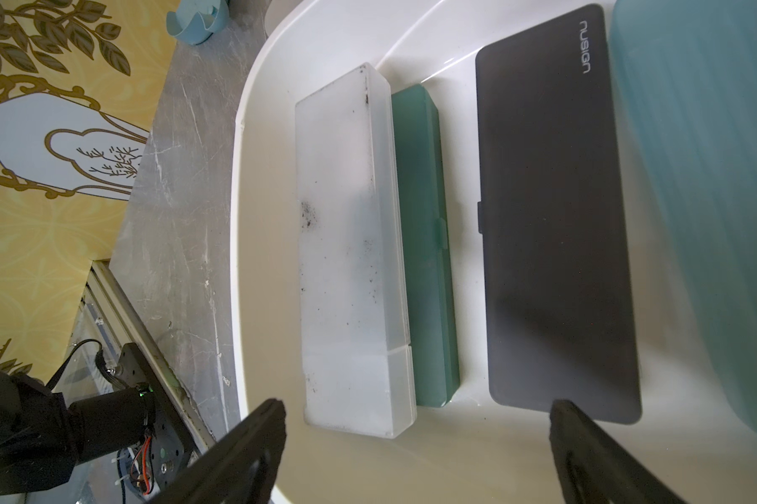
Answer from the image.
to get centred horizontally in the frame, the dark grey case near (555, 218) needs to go left.
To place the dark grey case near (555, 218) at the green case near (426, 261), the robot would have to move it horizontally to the left in the image.
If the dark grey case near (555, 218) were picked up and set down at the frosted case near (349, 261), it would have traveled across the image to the left.
